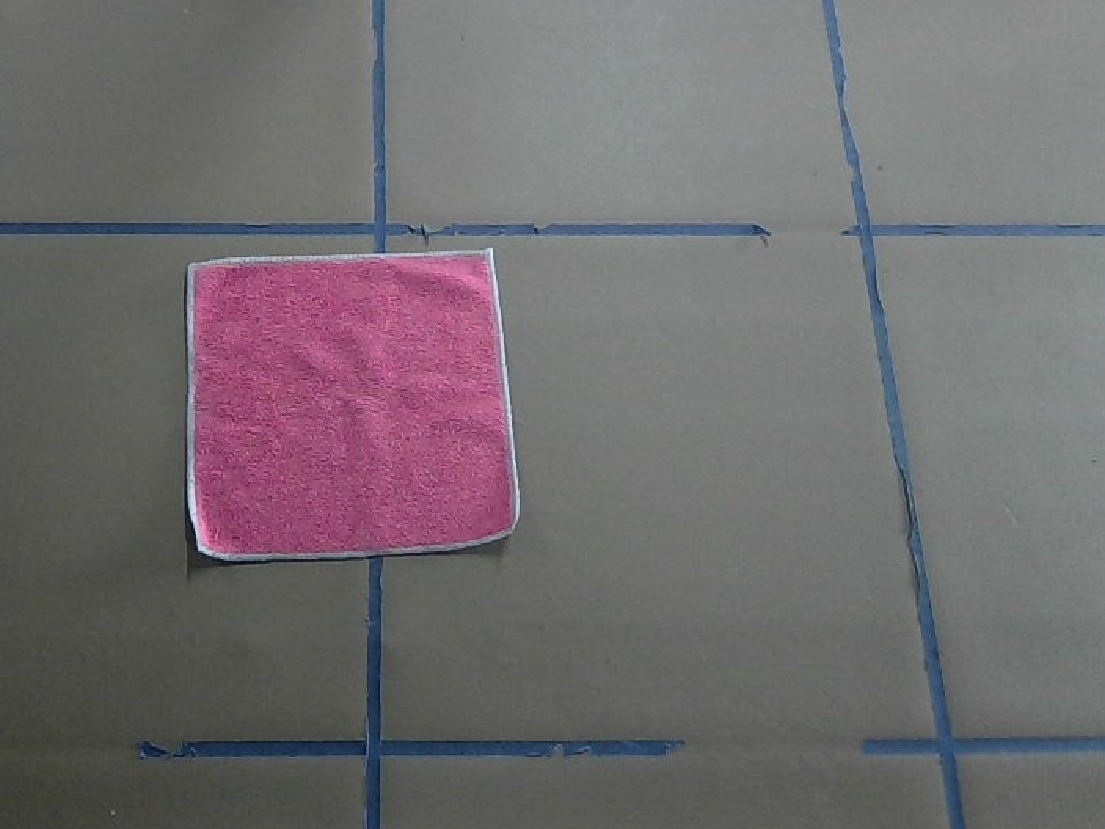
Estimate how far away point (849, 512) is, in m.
0.819
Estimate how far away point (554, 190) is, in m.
0.909
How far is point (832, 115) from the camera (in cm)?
93.8
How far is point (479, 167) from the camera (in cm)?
92.1
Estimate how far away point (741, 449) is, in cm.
83.2
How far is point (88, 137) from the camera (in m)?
0.928
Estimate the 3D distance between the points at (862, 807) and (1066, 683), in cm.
17.9
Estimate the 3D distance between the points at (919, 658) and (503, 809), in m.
0.317
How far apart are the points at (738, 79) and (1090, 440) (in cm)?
39.8
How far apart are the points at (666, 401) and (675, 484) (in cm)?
6.7
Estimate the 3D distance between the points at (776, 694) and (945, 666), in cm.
12.6
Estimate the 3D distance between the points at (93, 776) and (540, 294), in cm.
48.3
